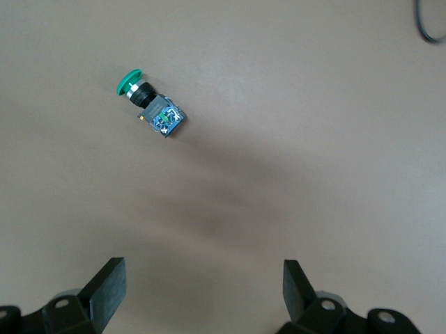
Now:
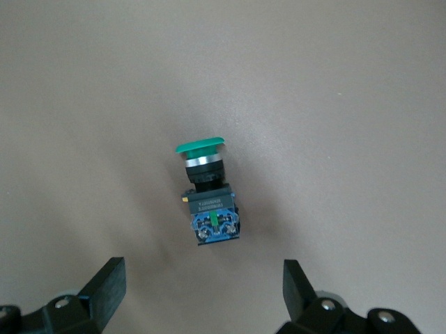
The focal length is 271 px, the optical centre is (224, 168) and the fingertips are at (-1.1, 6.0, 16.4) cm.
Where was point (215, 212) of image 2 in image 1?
[161, 113]
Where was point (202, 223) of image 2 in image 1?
[159, 124]
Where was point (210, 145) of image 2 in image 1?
[132, 76]
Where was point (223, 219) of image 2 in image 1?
[169, 114]
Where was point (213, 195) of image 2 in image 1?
[154, 104]
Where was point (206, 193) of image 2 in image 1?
[149, 105]
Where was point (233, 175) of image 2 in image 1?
[165, 89]
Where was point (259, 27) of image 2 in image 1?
out of view
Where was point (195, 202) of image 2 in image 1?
[147, 114]
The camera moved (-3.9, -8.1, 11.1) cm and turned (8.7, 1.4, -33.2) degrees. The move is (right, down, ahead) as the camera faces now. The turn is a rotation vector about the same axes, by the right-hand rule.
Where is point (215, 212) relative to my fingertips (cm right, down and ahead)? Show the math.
Same point in image 1: (161, 113)
Lens distortion: small
Corrected for the turn = (161, 113) rotated by (-8.7, -1.4, 33.2) degrees = (184, 126)
Disparity in y = 126 − 212 = -86 px
Pixels from centre = 126 − 168 = -42 px
Depth = (focal length × move down − pixels from centre × move ahead) ÷ disparity = (271 × (-8.1) − (-42) × 11.1) ÷ (-86) = (-2195.1 − (-466.2)) ÷ (-86) = -1728.9 ÷ (-86) = 20.1 cm
Right of the camera = (x − centre x) × depth ÷ focal length = (215 − 224) × 20.1 ÷ 271 = -0.7 cm
Down from the camera = (y − centre y) × depth ÷ focal length = (212 − 168) × 20.1 ÷ 271 = 3.3 cm
From the fingertips = (right, down, depth) − fingertips = (-0.7, 3.3, 20.1) − (-1.1, 6.0, 16.4) = (0.4, -2.7, 3.7) cm
Between the fingers? no
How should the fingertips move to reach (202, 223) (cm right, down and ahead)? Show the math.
Same point in image 1: (159, 124)
Lens distortion: small
Corrected for the turn = (159, 124) rotated by (-8.7, -1.4, 33.2) degrees = (177, 134)
Disparity in y = 134 − 223 = -89 px
Pixels from centre = 134 − 168 = -34 px
Depth = (focal length × move down − pixels from centre × move ahead) ÷ disparity = (271 × (-8.1) − (-34) × 11.1) ÷ (-89) = (-2195.1 − (-377.4)) ÷ (-89) = -1817.7 ÷ (-89) = 20.4 cm
Right of the camera = (x − centre x) × depth ÷ focal length = (202 − 224) × 20.4 ÷ 271 = -1.7 cm
Down from the camera = (y − centre y) × depth ÷ focal length = (223 − 168) × 20.4 ÷ 271 = 4.1 cm
From the fingertips = (right, down, depth) − fingertips = (-1.7, 4.1, 20.4) − (-1.1, 6.0, 16.4) = (-0.6, -1.9, 4.0) cm
Between the fingers? no
